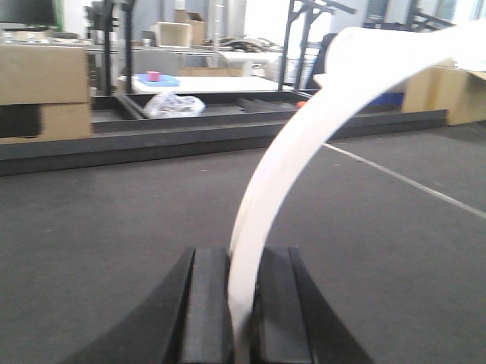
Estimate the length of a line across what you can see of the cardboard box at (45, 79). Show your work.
True size ~ 19.4 cm
Edges: (45, 46), (45, 139)
Size in the image = 139 - 46 = 93 px
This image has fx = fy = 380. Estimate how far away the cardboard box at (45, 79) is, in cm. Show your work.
Distance from the camera = focal length * true size / size in the image = 380 * 19.4 / 93 = 79.3 cm
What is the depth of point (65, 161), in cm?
88.7
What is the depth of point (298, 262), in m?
0.105
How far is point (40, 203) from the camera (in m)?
0.766
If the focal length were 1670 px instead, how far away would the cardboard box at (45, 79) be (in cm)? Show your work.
Distance from the camera = focal length * true size / size in the image = 1670 * 19.4 / 93 = 348.4 cm
